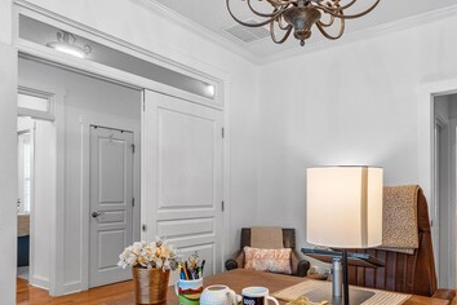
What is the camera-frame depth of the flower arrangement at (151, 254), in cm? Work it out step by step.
Edge pixels: (120, 253), (177, 256)
Real size across the line of sight ≈ 23.1 cm
Size in the image = sqrt((177 - 120)^2 + (256 - 253)^2) = 57 px
Focal length ≈ 380 px
Distance = focal length * real size / size in the image = 380 * 23.1 / 57 = 154.0 cm
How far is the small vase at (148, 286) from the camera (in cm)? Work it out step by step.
Edge pixels: (131, 273), (170, 273)
Real size across the line of sight ≈ 15.4 cm
Size in the image = 170 - 131 = 39 px
Distance = focal length * real size / size in the image = 380 * 15.4 / 39 = 150.1 cm
